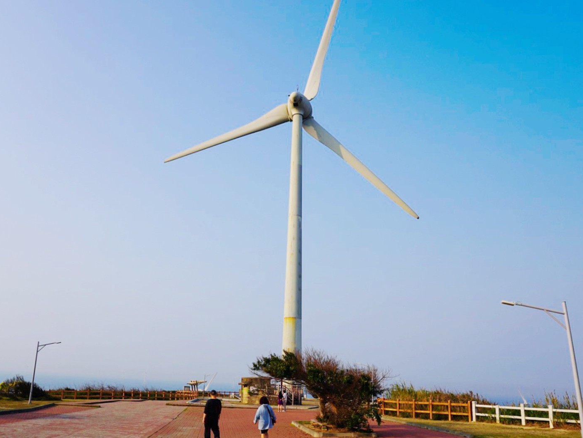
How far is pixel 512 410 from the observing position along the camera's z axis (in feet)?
97.0

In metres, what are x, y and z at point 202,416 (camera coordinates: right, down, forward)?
(-5.29, 11.61, 29.89)

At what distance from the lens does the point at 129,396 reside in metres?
53.1

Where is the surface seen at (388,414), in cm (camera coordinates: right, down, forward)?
(692, 1398, 3647)

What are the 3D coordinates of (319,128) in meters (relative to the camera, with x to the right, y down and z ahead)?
(2.54, -8.33, 46.82)

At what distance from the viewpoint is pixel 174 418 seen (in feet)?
92.4

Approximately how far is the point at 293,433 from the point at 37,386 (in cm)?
3675

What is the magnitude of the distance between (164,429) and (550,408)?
66.6 feet

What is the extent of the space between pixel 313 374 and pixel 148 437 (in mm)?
7289

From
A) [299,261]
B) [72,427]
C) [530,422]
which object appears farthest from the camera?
[299,261]

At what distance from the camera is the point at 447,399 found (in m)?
35.7

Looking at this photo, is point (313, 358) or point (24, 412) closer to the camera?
point (313, 358)

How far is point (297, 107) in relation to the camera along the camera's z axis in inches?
1804

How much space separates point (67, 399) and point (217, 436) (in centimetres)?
3928

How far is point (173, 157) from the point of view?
45832mm

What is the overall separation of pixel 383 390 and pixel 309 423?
464 centimetres

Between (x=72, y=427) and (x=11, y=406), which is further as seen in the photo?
(x=11, y=406)

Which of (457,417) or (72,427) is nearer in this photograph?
(72,427)

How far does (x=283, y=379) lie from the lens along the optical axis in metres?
23.6

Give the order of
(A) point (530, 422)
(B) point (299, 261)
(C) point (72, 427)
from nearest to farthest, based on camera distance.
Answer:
(C) point (72, 427) → (A) point (530, 422) → (B) point (299, 261)

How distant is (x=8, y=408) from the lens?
101ft

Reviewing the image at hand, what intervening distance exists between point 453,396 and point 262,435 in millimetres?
24740

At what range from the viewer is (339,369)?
2336cm
